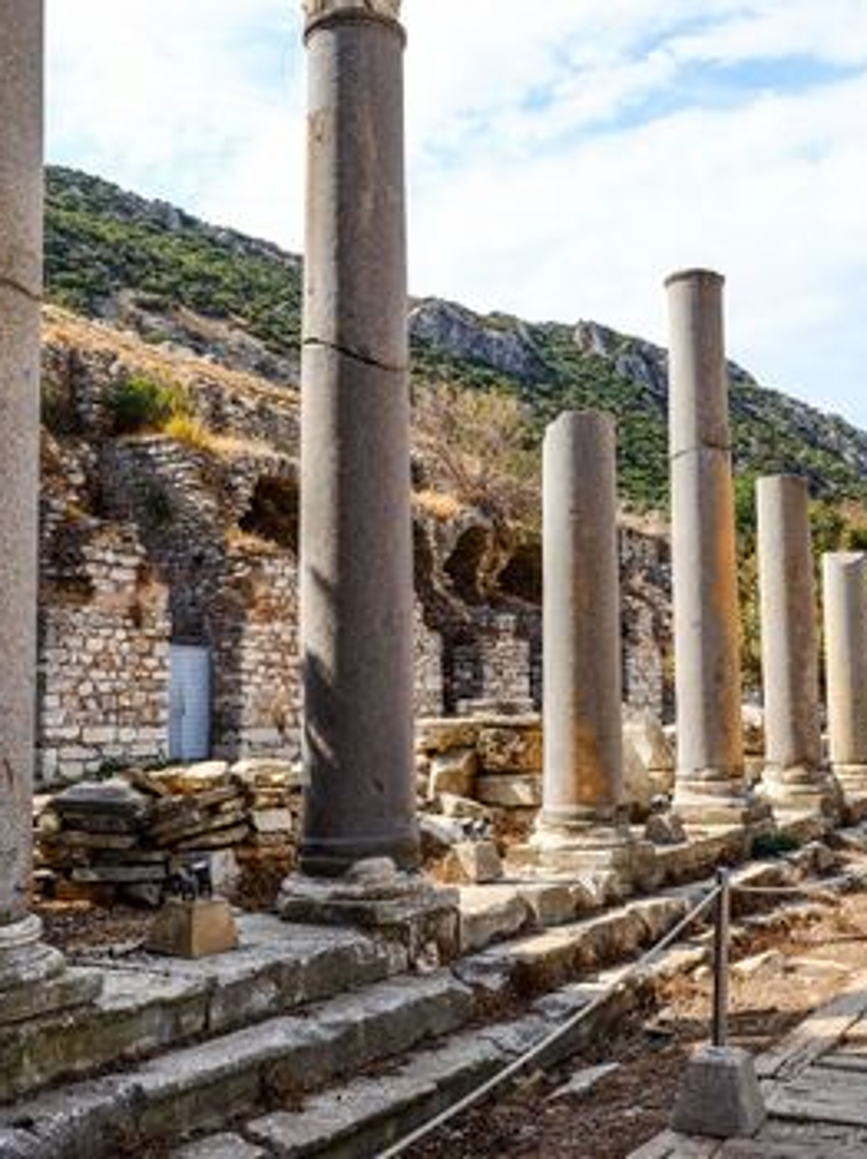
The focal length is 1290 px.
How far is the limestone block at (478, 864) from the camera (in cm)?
846.1
